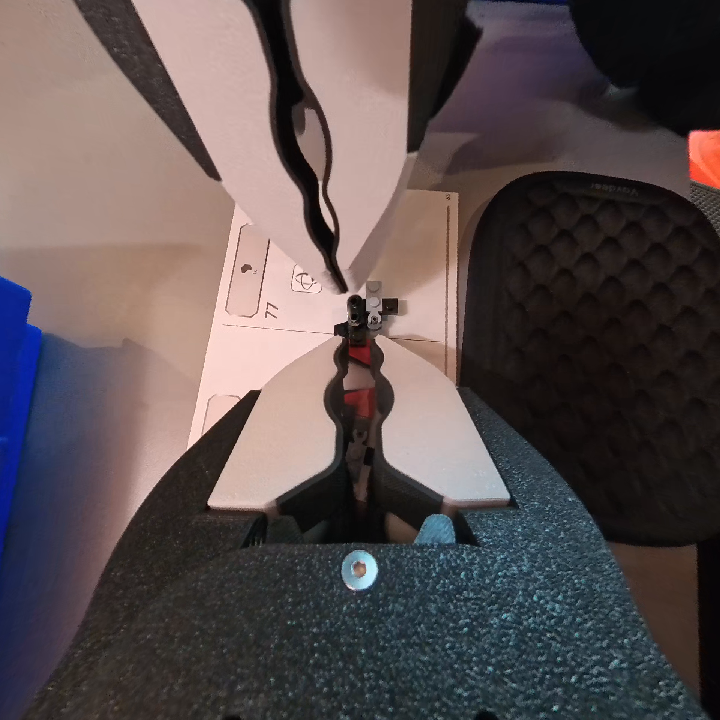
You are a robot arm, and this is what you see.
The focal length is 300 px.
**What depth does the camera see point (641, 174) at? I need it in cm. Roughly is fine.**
18 centimeters.

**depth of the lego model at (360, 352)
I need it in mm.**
Close to 149 millimeters.

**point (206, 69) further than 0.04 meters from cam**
Yes

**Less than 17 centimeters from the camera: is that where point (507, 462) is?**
Yes

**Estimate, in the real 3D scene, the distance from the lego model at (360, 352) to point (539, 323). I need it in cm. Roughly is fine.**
My estimate is 9 centimeters.

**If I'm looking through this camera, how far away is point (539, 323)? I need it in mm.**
About 142 millimeters.

